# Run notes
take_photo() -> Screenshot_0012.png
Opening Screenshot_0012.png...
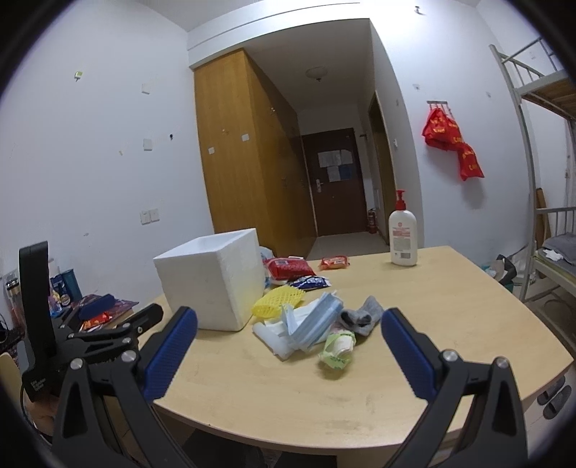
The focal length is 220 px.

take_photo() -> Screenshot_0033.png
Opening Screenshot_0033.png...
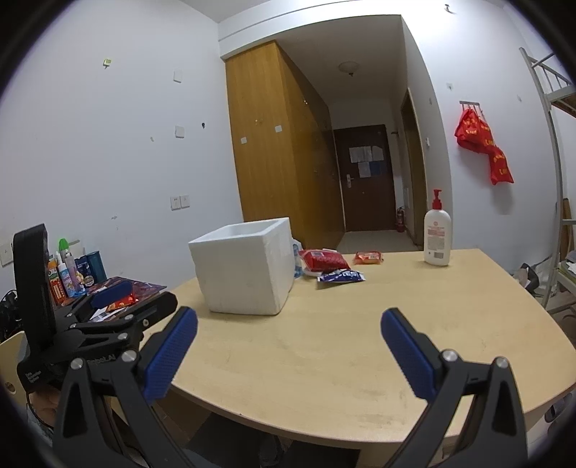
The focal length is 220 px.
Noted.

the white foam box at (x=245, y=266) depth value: 39 cm
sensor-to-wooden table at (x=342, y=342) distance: 31 cm
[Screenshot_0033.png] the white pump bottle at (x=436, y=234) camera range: 47 cm
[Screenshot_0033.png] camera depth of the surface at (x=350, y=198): 412 cm
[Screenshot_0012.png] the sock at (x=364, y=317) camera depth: 31 cm
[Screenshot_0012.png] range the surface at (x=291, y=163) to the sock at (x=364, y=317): 293 cm
